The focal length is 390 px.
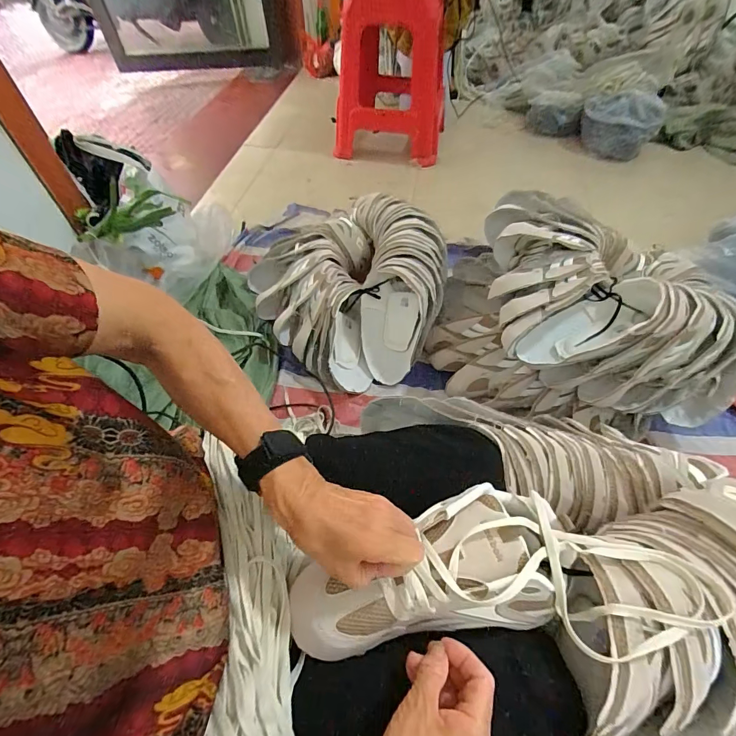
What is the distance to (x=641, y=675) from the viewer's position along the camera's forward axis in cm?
29.4

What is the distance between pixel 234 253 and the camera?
1148mm

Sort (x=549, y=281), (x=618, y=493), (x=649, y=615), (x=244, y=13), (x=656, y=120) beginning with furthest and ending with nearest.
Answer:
1. (x=244, y=13)
2. (x=656, y=120)
3. (x=549, y=281)
4. (x=618, y=493)
5. (x=649, y=615)

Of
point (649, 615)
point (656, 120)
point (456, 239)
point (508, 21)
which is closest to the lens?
point (649, 615)

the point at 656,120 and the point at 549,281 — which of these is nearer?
the point at 549,281

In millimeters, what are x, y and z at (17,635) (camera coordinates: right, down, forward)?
(-164, 125, 181)

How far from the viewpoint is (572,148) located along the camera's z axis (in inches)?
60.33

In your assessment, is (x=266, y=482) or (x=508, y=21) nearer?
(x=266, y=482)

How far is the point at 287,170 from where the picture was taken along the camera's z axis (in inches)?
54.44

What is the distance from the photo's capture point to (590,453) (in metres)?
0.520

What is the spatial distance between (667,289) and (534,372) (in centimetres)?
24.0

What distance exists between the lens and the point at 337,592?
32.8cm

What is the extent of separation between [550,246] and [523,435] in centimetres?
40.6

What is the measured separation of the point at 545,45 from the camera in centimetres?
169.0

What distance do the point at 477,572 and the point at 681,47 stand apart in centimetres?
211.4

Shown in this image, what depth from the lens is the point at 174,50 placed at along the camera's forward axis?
2.123 meters

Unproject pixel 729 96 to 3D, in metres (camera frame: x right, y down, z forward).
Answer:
(1.328, -0.998, 1.423)

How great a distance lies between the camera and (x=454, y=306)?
97.0 centimetres

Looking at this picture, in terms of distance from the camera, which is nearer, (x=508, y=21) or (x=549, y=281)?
(x=549, y=281)

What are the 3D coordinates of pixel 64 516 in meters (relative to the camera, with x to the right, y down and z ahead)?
(-0.160, 0.078, 0.204)

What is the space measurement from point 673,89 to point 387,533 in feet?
6.812

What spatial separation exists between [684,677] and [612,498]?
216mm

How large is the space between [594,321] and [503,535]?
53.1cm
